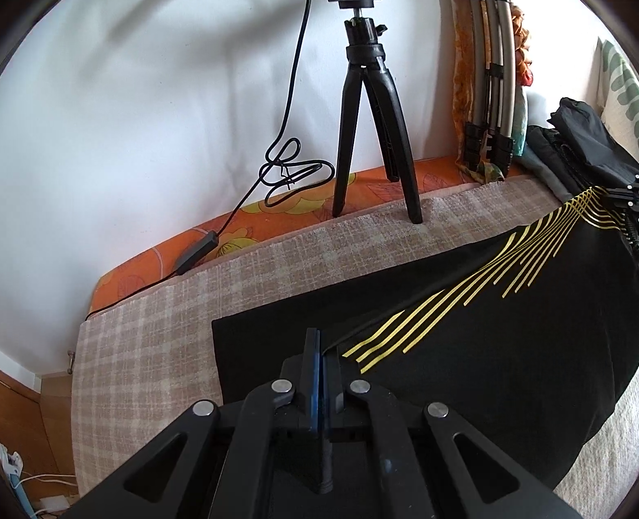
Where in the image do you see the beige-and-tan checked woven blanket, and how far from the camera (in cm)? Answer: x=165, y=322, 22.0 centimetres
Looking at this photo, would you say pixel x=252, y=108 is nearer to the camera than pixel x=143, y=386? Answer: No.
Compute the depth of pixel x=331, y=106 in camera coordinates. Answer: 25.0 centimetres or so.
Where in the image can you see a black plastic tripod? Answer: x=393, y=116
